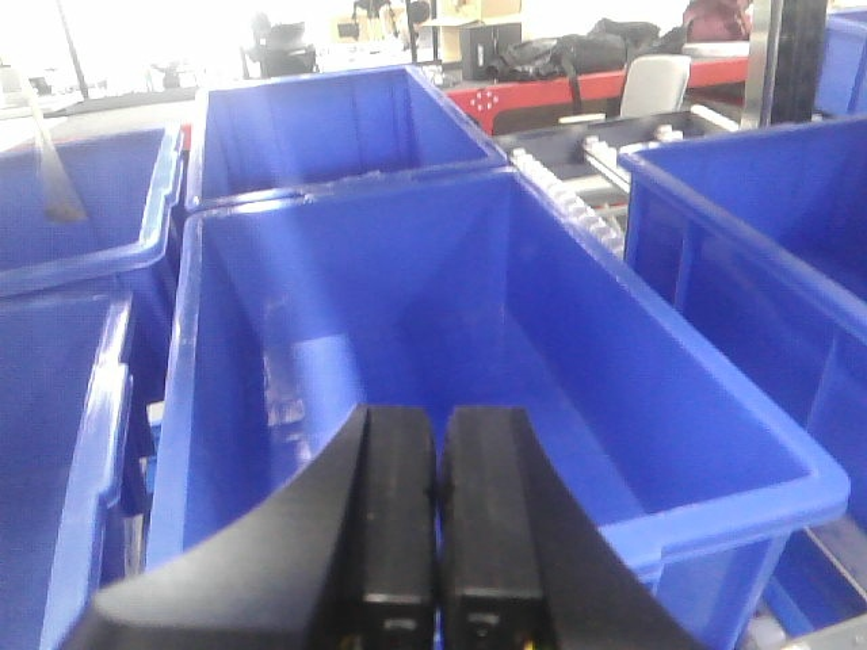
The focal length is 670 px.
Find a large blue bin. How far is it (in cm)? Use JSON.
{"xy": [438, 294], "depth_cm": 75.8}
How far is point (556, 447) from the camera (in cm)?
59.1
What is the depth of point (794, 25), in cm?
107.2
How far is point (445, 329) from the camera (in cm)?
75.6
